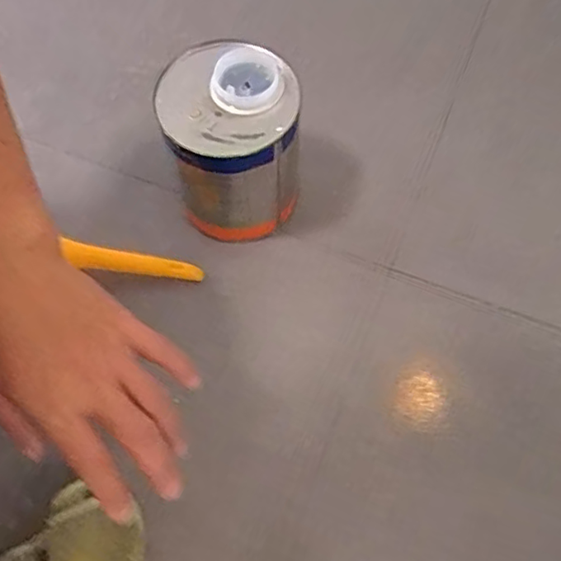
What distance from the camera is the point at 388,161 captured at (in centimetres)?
48.8

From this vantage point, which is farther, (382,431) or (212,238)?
(212,238)

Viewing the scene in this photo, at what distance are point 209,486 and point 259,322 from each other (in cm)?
13.0

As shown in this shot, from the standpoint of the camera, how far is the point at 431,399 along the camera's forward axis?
443mm

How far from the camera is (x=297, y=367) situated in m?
0.457

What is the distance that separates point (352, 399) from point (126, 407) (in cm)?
20.1

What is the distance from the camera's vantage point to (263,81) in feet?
1.307

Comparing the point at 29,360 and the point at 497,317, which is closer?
the point at 29,360

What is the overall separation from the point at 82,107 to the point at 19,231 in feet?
1.010

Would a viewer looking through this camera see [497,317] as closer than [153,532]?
No

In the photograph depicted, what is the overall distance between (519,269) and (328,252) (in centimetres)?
15.3

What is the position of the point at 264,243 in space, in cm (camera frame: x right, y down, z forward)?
(-1.4, -3.1, 49.7)

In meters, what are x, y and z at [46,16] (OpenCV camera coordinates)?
(-0.236, -0.265, 0.589)

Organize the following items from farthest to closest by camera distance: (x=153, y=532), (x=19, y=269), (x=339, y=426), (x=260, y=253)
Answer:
1. (x=260, y=253)
2. (x=339, y=426)
3. (x=153, y=532)
4. (x=19, y=269)

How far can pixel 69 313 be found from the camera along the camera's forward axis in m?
0.293

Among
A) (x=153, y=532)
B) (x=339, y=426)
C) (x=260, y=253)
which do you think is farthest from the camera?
(x=260, y=253)

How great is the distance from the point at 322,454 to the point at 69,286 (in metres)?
0.232

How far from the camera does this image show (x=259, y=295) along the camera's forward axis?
0.482 meters

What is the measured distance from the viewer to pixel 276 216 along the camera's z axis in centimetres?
46.3

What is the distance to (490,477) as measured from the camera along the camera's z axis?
42.5cm

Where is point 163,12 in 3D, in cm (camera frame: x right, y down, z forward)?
(-10.8, -24.8, 54.3)

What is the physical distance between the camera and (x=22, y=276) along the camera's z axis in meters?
0.283

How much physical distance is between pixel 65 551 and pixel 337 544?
0.179 meters
